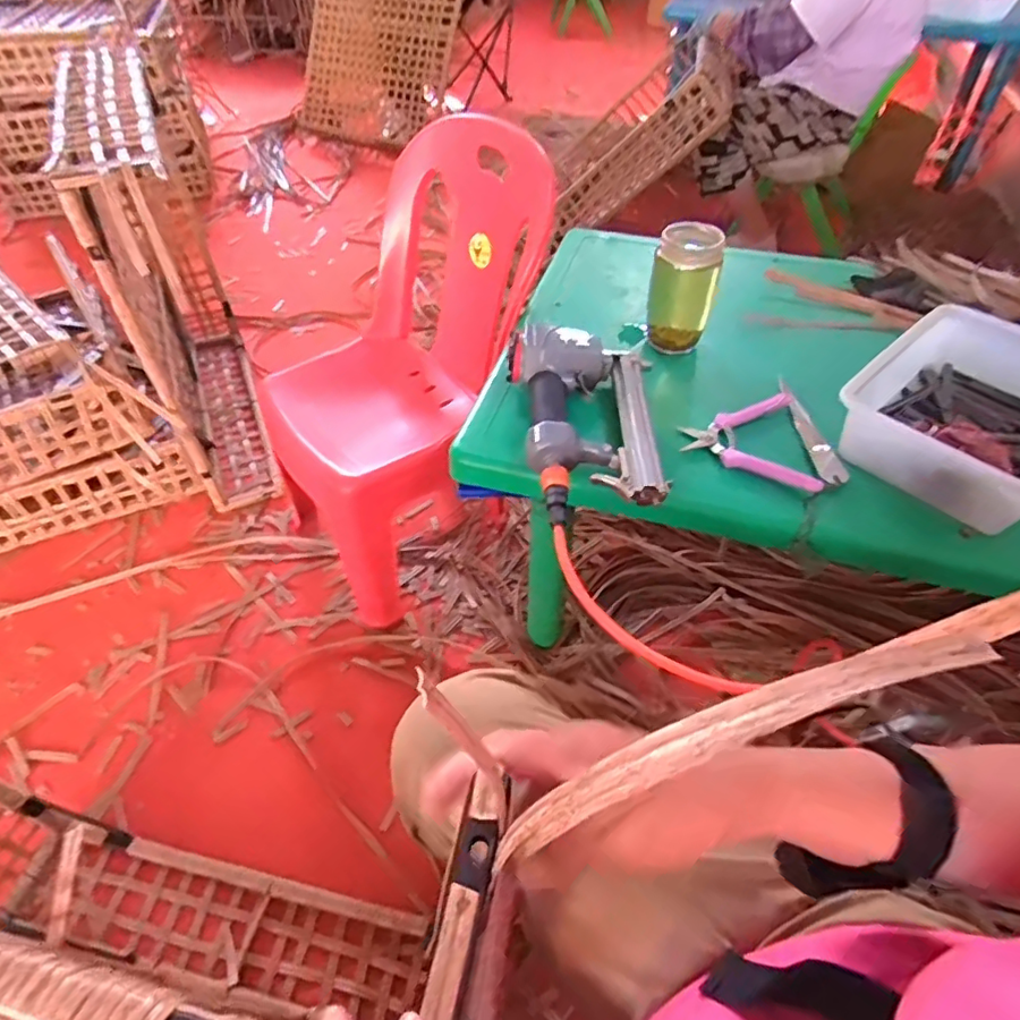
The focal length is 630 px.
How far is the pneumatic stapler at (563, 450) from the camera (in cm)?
69.0
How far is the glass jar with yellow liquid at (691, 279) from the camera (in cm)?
79.8
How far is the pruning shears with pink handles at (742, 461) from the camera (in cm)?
71.8
